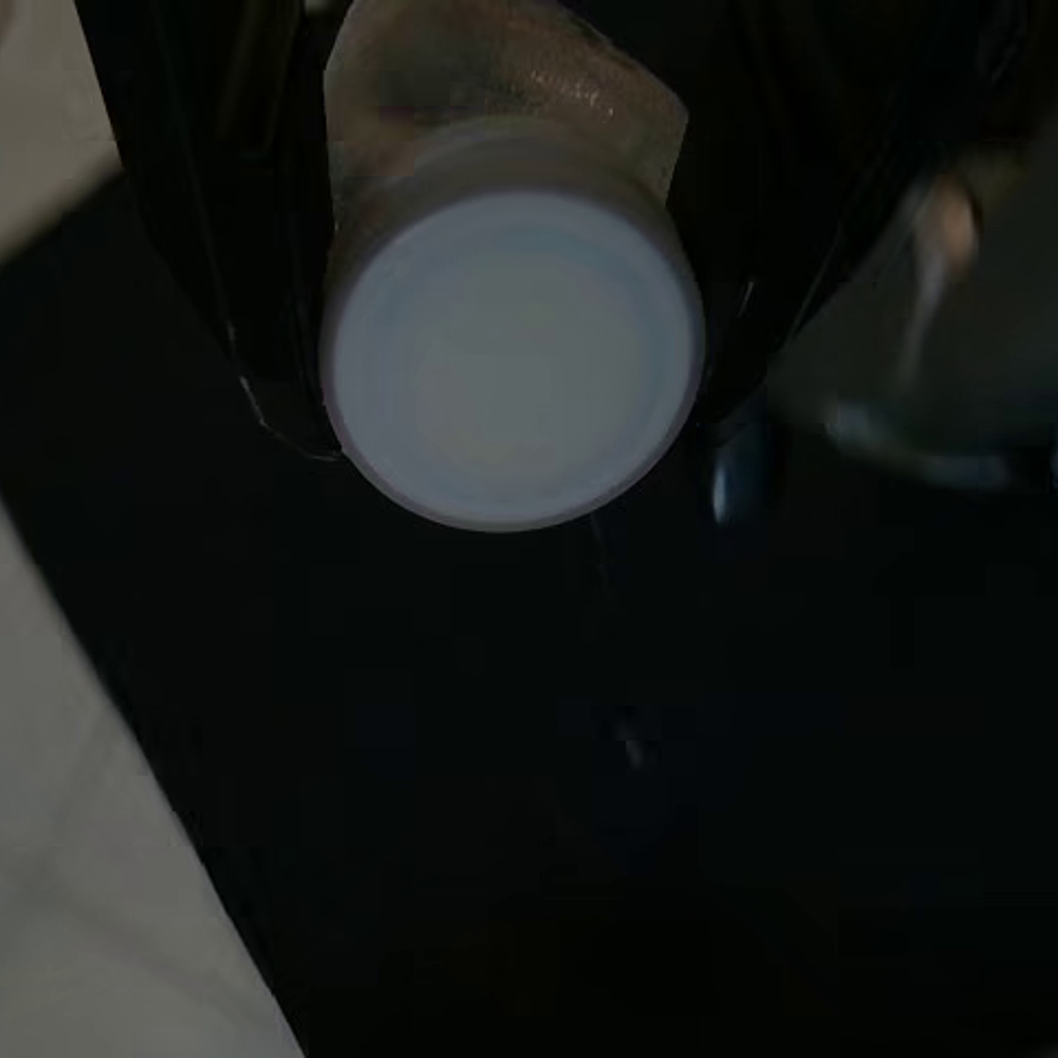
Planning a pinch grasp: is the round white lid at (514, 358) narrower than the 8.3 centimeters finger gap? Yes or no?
Yes.
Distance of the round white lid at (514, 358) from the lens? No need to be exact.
Around 3 inches.
